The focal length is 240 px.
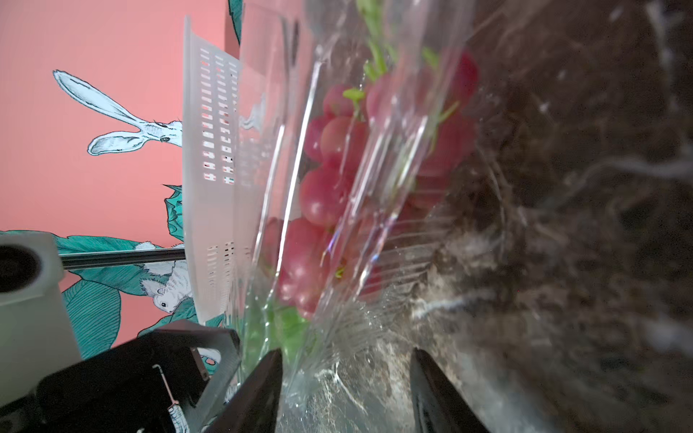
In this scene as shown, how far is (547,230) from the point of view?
76 mm

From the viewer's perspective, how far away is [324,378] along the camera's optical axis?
23.0 cm

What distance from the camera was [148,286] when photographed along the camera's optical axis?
789mm

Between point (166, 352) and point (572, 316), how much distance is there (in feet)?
0.668

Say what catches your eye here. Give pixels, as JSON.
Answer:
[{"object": "red grapes", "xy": [323, 194]}]

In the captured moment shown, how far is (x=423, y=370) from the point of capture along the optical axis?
0.080 m

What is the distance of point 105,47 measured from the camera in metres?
0.321

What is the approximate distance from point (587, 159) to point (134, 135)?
59.7cm

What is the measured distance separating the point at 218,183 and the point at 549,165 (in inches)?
7.93

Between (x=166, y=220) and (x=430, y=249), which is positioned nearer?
(x=430, y=249)

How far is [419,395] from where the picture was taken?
0.083m

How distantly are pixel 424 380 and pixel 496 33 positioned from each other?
115mm

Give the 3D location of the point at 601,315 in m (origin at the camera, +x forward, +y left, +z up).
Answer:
(0.066, -0.070, -0.023)

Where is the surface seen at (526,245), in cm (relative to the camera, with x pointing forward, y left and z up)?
(8.1, -6.1, -0.7)

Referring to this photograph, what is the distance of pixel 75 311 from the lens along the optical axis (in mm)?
696

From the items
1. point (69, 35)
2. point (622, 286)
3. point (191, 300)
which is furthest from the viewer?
point (191, 300)

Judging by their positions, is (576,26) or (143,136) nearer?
(576,26)

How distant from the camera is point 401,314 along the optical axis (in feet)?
0.440
